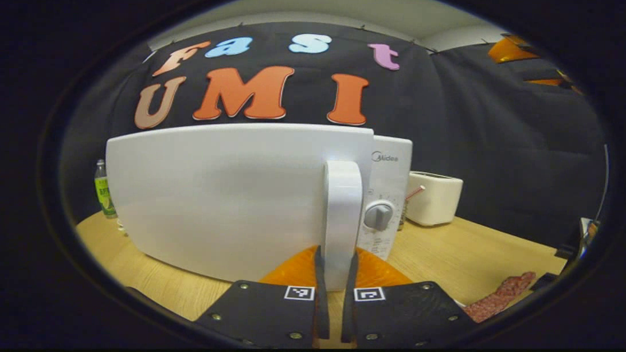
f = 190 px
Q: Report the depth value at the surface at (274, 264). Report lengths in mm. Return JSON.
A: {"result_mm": 136}
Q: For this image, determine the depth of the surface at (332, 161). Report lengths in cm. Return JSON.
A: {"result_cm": 11.0}
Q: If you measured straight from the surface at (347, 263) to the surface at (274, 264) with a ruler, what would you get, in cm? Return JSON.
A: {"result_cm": 6.4}
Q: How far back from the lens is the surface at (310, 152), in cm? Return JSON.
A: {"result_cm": 11.2}
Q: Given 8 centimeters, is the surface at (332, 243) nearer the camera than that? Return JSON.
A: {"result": false}
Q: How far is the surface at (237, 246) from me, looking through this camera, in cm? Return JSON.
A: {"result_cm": 13.2}
